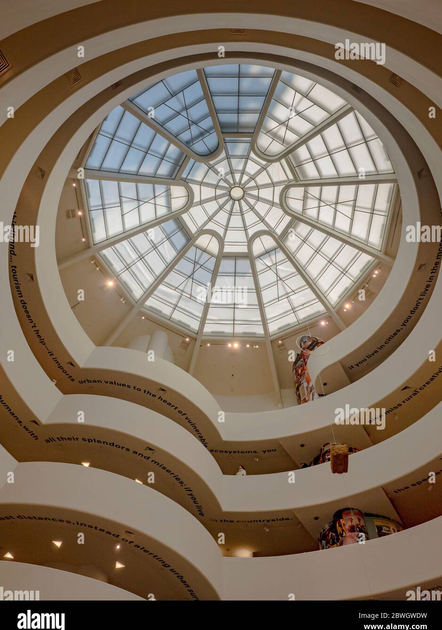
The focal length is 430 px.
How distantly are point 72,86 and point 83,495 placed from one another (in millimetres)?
11257

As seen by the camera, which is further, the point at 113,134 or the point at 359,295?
the point at 359,295

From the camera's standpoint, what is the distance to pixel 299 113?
1863 cm

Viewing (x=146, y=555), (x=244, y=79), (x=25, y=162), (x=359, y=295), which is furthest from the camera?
(x=359, y=295)

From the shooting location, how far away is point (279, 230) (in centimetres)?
2355

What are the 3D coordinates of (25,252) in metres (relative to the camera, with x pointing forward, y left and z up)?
(15.02, 6.86, 2.21)

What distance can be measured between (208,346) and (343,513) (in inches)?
485

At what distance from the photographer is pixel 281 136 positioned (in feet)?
65.4

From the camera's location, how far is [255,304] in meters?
25.5

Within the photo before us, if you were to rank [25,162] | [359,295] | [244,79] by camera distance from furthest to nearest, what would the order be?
1. [359,295]
2. [244,79]
3. [25,162]

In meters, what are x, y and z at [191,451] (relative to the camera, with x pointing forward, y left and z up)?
(16.51, 1.15, -5.29)

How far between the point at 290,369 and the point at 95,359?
1188 centimetres

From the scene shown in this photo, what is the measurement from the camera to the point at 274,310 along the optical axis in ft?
83.3

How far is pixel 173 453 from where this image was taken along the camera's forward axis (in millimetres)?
15821

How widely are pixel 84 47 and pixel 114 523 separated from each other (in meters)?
12.2

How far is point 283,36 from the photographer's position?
10690mm

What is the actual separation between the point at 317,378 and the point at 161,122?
1383cm

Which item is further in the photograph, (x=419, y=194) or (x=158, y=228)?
(x=158, y=228)

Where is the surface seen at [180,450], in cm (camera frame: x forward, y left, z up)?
(1613, 155, -510)

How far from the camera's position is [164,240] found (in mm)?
23563

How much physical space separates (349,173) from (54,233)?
1323 cm

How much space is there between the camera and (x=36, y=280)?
50.7 feet
